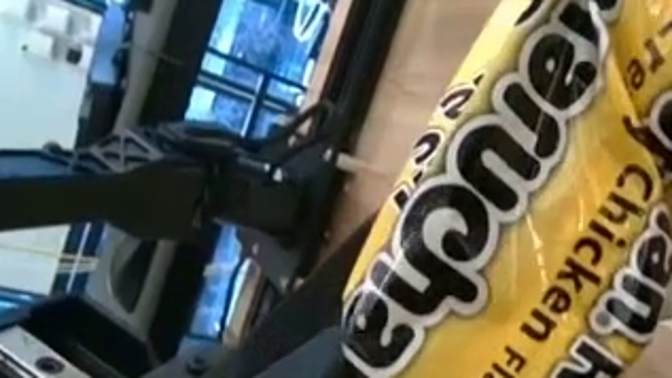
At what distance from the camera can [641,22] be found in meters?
0.081

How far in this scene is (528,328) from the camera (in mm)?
87

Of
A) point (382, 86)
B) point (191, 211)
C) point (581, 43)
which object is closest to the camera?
point (581, 43)

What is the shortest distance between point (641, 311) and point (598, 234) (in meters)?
0.012

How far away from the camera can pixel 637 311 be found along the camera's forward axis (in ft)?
0.274

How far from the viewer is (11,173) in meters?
0.441

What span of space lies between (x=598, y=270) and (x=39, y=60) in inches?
121.93

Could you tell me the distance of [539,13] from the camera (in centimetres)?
8.7

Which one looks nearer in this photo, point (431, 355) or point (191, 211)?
point (431, 355)

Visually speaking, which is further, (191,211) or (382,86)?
(191,211)

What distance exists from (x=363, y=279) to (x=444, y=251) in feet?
0.045

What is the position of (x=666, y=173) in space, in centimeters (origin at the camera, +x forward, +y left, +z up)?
(8.4, -4.3, 0.2)

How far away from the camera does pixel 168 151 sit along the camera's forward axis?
1.724ft

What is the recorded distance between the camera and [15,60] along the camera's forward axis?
9.524ft

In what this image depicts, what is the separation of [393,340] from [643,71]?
0.048 m

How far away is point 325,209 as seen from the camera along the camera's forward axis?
1.749 ft

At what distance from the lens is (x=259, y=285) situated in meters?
0.593

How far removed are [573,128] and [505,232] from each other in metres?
0.016

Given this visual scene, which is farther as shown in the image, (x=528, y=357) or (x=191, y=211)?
(x=191, y=211)

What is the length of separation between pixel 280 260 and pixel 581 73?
49.8cm

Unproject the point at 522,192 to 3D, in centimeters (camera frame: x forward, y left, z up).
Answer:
(8.7, -2.4, 0.0)

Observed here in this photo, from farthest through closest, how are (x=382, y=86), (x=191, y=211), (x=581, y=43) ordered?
(x=191, y=211) → (x=382, y=86) → (x=581, y=43)

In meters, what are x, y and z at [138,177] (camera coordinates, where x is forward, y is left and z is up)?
(0.505, 0.131, 0.006)
